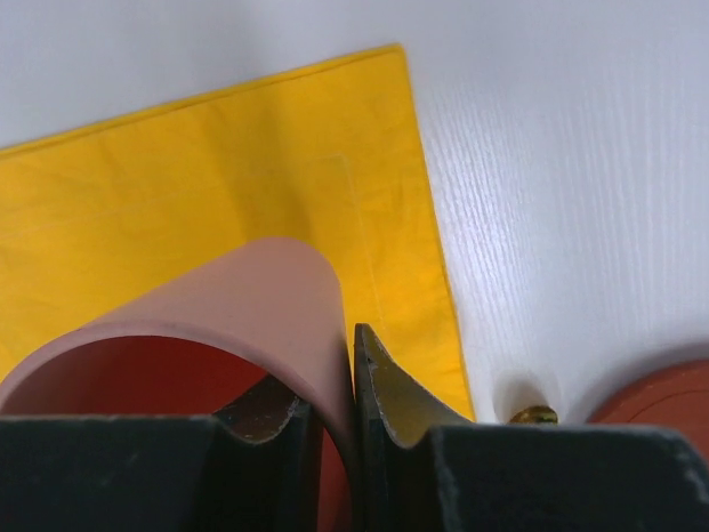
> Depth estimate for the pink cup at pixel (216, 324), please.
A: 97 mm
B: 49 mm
A: 97 mm
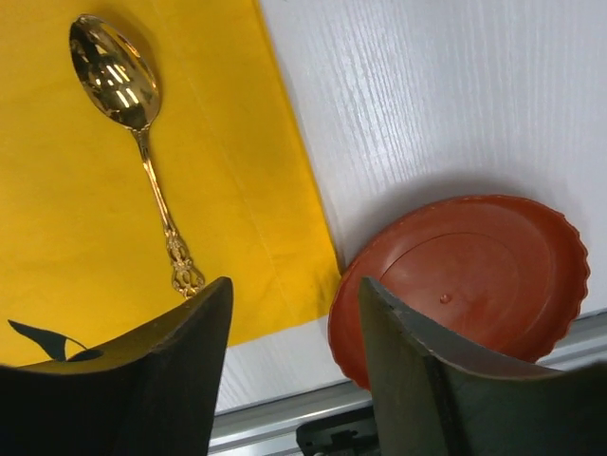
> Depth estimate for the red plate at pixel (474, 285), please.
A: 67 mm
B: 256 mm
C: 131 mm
B: 256 mm
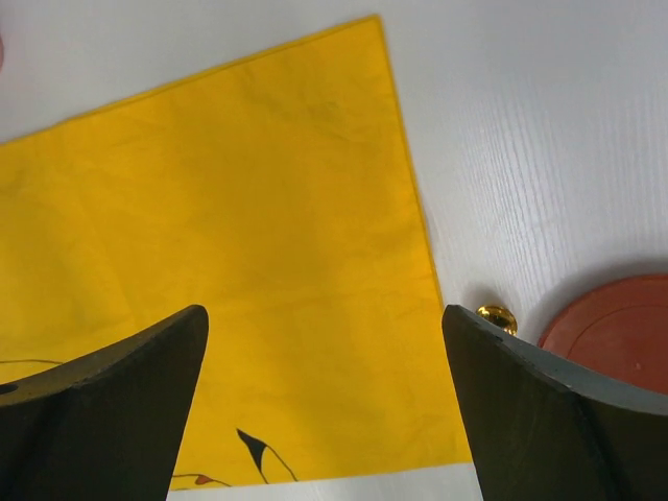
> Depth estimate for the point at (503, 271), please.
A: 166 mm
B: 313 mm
B: 313 mm
